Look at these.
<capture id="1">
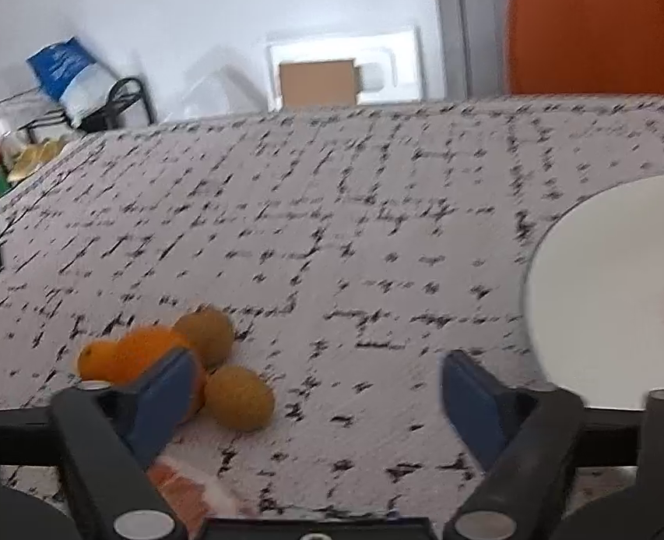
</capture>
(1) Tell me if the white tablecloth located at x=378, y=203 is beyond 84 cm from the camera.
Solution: no
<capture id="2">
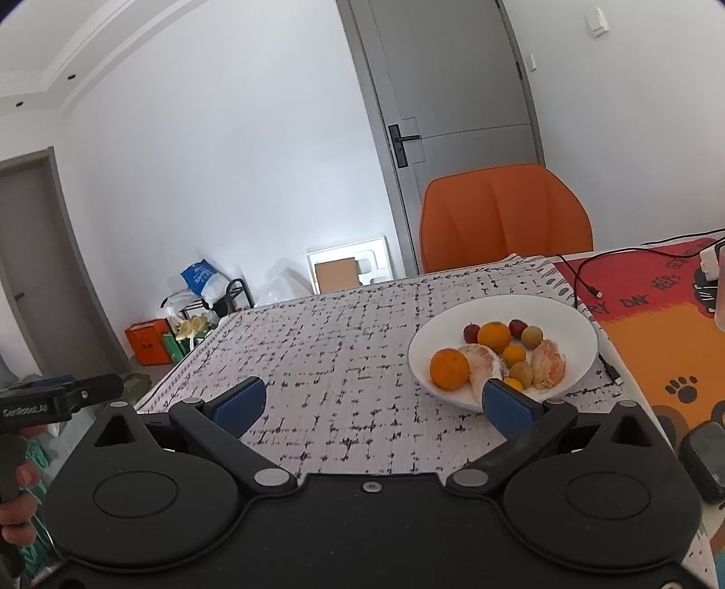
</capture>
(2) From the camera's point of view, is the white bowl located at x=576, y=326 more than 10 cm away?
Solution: yes
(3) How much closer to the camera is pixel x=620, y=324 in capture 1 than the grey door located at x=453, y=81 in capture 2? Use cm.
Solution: 123.4 cm
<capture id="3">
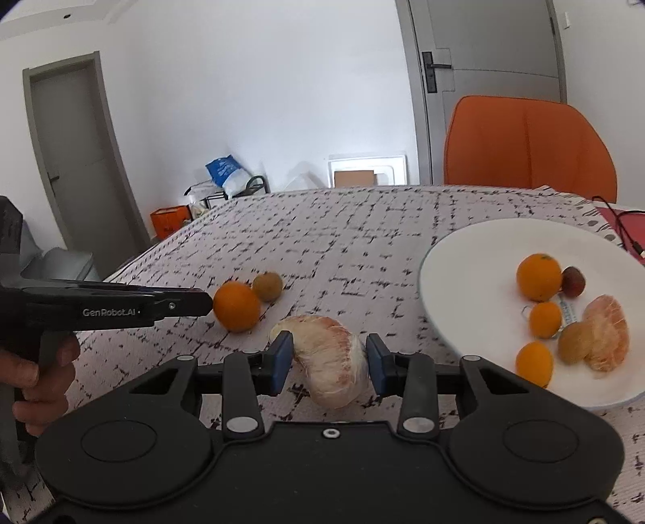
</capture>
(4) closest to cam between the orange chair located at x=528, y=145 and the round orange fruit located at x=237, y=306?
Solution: the round orange fruit
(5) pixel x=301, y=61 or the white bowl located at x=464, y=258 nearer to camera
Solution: the white bowl located at x=464, y=258
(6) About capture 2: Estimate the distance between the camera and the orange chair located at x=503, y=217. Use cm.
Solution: 84.4 cm
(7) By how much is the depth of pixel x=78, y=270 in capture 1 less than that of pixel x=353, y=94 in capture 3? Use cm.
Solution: 115.0 cm
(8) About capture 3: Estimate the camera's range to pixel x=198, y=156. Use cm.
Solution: 201.6 cm
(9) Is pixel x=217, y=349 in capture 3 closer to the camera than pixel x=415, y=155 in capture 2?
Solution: yes
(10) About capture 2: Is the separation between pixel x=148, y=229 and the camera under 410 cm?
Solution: yes
